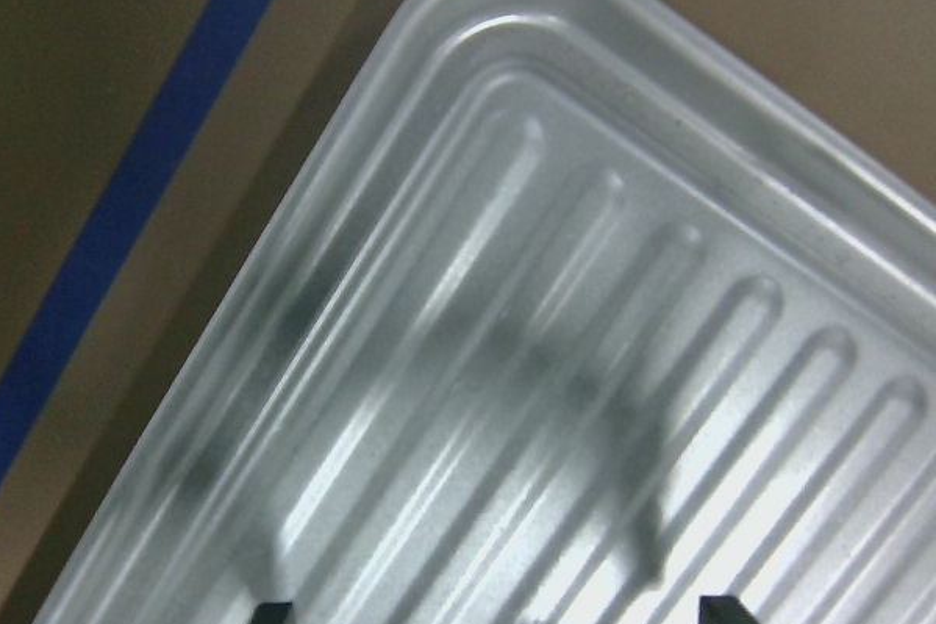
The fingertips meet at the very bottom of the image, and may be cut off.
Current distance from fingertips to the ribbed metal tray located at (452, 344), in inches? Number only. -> 2.5
